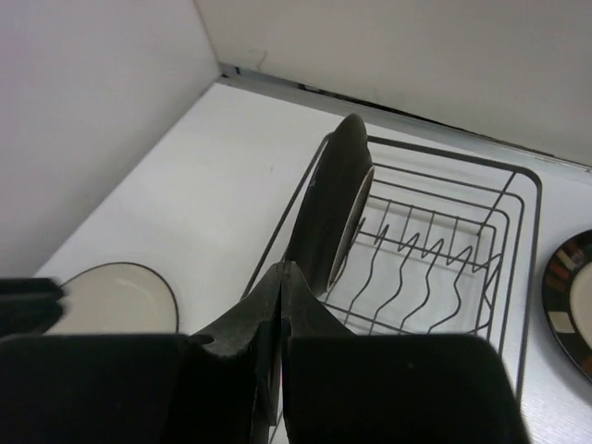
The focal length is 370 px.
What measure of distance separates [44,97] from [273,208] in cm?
35.5

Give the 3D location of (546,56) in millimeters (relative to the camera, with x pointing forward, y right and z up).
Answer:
(450, 310, 209)

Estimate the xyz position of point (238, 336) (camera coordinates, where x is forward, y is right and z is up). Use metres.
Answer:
(0.077, -0.013, -0.023)

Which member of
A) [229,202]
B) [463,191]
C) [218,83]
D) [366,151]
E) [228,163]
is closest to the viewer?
[366,151]

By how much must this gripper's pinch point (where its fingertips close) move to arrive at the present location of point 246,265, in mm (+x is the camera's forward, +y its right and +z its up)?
(355, -65, -36)

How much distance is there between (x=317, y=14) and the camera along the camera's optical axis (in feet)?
1.830

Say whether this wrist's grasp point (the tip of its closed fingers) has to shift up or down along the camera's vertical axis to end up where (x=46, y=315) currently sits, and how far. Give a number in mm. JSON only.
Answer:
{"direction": "down", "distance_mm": 25}

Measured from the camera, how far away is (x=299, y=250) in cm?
28.2

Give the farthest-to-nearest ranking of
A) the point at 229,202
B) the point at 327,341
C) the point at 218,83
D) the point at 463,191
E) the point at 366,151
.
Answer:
the point at 218,83, the point at 229,202, the point at 463,191, the point at 366,151, the point at 327,341

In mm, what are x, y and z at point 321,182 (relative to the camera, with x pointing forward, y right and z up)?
(283, 18, 32)

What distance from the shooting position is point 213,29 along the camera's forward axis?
684 mm

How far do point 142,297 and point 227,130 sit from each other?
327 millimetres

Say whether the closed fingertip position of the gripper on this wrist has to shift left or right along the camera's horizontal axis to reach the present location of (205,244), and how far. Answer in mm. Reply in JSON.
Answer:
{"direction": "left", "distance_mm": 128}

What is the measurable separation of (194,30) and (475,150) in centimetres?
54.6

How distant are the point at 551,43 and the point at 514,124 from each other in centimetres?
12.7

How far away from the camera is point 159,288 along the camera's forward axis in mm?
489

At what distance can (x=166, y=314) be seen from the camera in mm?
473

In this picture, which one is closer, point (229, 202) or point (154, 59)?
point (229, 202)

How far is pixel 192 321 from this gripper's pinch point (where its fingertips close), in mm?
361

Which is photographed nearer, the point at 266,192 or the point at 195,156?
the point at 266,192

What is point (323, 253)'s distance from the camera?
300mm

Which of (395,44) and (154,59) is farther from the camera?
(154,59)

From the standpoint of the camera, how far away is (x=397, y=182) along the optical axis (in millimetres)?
547

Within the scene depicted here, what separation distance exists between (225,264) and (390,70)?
39.3 centimetres

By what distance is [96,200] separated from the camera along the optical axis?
63.0cm

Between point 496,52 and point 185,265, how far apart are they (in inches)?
20.03

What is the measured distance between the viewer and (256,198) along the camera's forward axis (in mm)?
566
